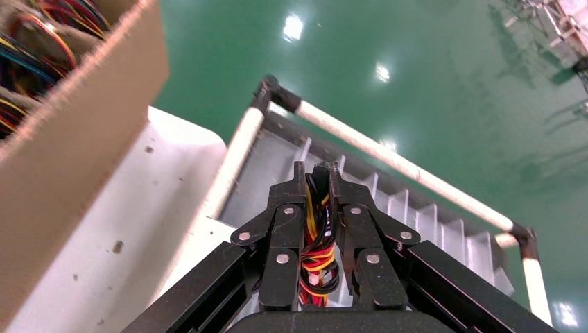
how far is the surface at (104, 68) from the surface at (429, 209) in real life Answer: 0.598m.
Which sits in front relative to the camera, the surface at (178, 192) or the surface at (69, 93)? Answer: The surface at (69, 93).
What's the distance to the surface at (429, 209) from the camera position? Answer: 0.623m.
Estimate the true distance between the surface at (178, 192) and the surface at (246, 200). Answer: 0.146m.
